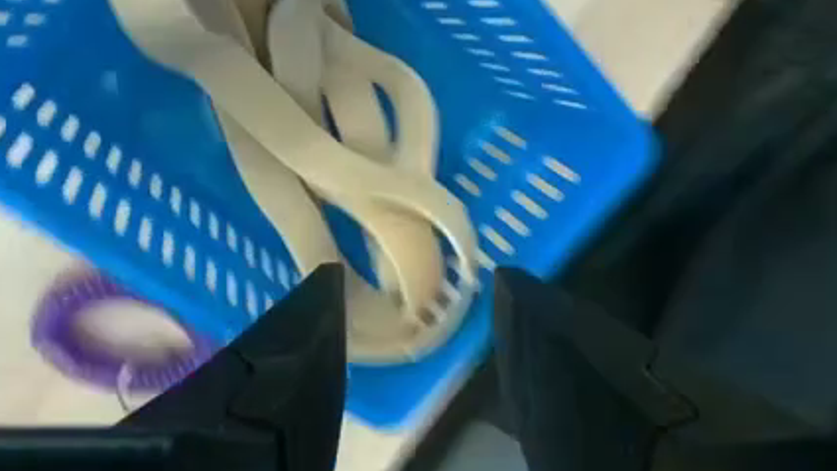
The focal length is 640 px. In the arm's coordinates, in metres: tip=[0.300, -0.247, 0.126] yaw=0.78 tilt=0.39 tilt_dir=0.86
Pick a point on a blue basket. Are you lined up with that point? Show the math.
Blue basket: at (18, 83)
Spot straight below the gripper: (284, 169)
Offset right in the picture ≈ -0.067 m
Offset up in the picture ≈ 0.027 m
Picture right, in the arm's axes = (cos(yaw), sin(yaw)) = (cos(0.78), sin(0.78)) = (0.711, 0.703)
Picture up, in the arm's axes = (-sin(yaw), cos(yaw)) = (-0.703, 0.711)
Move = offset right × picture right + offset up × picture up = -0.067 × (0.711, 0.703) + 0.027 × (-0.703, 0.711) = (-0.067, -0.028) m
Goal = tip + move = (0.300, -0.247) + (-0.067, -0.028) = (0.233, -0.275) m
Length of the move = √((-0.067)² + (-0.028)²) = 0.073 m
Lined up (within 0.02 m)? 0.073 ≥ 0.02, so no
